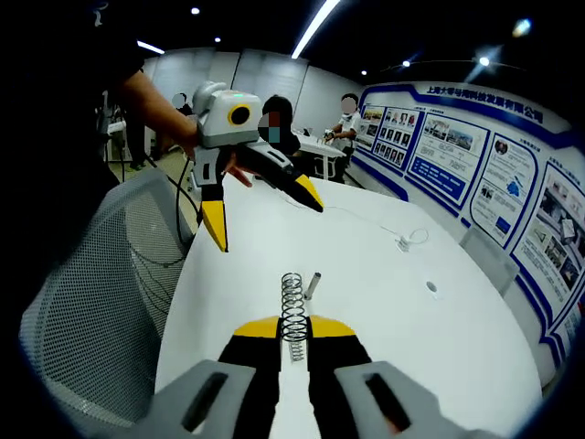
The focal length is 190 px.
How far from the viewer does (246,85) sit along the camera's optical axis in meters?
3.518

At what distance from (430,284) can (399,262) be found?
121 mm

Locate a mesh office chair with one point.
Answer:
(100, 293)

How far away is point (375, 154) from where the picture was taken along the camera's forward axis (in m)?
3.436

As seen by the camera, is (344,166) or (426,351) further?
(344,166)

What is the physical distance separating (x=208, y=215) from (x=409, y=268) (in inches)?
20.65

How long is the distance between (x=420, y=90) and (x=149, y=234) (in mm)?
3668

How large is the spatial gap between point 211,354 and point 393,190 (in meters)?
3.335

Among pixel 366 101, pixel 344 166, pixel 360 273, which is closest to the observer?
pixel 360 273

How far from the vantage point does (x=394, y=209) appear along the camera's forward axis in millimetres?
874

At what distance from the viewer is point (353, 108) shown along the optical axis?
230.4cm

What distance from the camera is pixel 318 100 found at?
3.954 m

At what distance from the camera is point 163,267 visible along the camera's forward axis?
28.7 cm

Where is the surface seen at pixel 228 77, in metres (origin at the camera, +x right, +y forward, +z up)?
(-1.598, 3.301, 3.506)

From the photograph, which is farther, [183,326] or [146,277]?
[146,277]

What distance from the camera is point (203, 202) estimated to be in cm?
16.5

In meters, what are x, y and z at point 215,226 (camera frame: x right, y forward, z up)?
(-0.071, 0.159, 0.000)

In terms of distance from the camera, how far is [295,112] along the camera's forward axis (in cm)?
407.0
